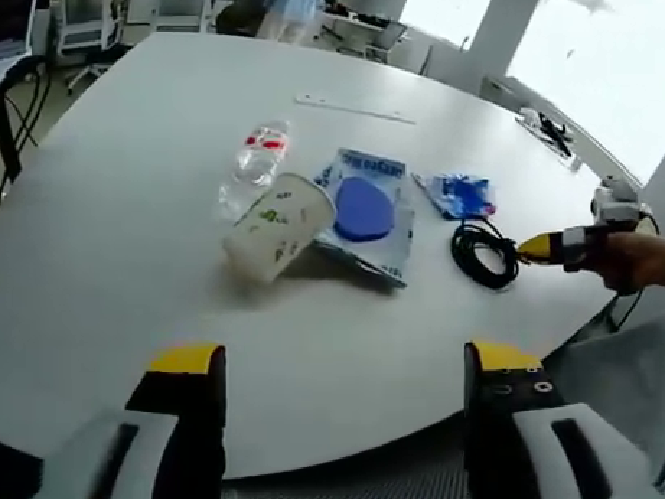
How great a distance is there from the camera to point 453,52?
294.6 cm

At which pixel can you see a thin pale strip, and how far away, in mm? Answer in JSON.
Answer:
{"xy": [348, 108], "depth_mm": 596}

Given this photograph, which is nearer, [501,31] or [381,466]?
[381,466]

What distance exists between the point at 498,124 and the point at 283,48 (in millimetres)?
875

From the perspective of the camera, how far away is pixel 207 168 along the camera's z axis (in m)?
0.345

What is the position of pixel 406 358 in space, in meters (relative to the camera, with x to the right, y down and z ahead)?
(0.063, 0.098, 0.252)

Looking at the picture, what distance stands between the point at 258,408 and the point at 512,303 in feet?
1.040

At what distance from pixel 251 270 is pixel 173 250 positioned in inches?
3.50

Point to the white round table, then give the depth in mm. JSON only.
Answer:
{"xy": [134, 303], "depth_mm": 211}

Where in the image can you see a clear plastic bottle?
(257, 156)

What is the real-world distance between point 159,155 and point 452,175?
1.554ft

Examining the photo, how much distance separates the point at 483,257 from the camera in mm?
380

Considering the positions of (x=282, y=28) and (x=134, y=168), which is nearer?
(x=134, y=168)

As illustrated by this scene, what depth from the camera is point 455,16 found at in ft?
9.254

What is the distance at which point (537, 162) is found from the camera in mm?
849

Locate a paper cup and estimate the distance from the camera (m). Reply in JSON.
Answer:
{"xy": [279, 231], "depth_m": 0.232}

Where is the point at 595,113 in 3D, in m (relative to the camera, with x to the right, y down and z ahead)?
(2.156, -1.038, 1.595)

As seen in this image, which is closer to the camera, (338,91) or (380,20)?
(338,91)

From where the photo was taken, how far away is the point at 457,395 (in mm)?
235

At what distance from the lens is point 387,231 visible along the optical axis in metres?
0.344

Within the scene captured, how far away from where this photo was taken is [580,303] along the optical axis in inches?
14.79

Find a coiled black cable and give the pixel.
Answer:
[486, 257]

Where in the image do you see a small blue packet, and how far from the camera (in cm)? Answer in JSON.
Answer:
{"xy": [459, 195], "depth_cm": 45.7}
